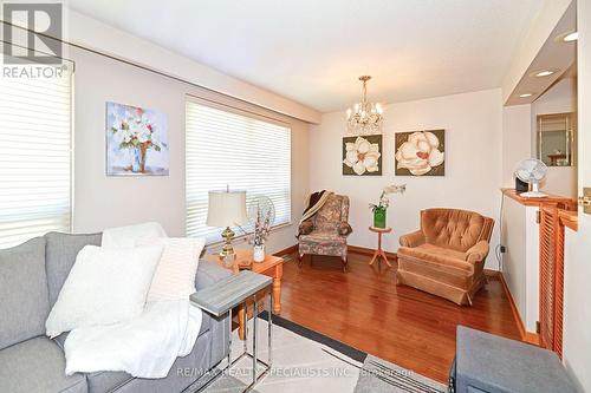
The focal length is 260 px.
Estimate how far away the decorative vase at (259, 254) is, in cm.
252.7
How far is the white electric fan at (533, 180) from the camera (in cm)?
235.0
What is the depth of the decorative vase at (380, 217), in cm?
394.5
